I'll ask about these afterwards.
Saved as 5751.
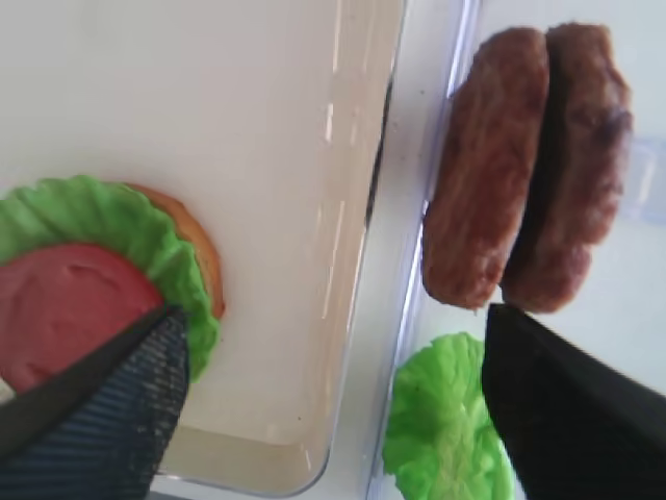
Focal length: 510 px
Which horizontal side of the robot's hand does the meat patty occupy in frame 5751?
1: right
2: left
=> 1
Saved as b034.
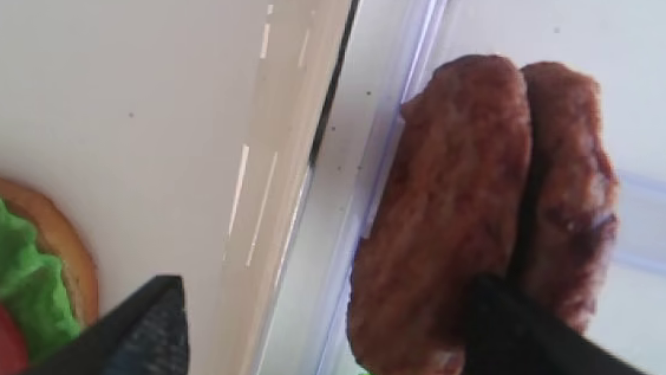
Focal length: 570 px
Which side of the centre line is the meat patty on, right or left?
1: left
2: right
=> 2
